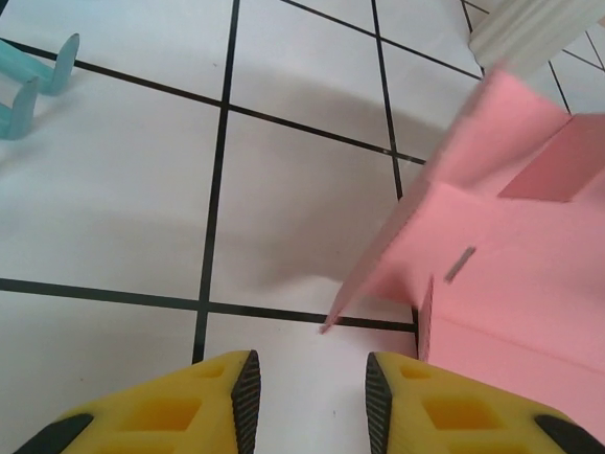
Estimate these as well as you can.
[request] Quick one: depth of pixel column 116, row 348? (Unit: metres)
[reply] approx. 0.139 m
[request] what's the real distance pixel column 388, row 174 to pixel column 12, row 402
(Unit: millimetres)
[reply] approx. 188 mm
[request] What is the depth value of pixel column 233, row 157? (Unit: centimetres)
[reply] approx. 19.1 cm
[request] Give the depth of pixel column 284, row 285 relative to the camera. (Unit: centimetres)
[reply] approx. 17.5 cm
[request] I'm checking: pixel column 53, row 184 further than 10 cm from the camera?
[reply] yes
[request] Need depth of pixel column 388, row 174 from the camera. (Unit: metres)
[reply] approx. 0.229 m
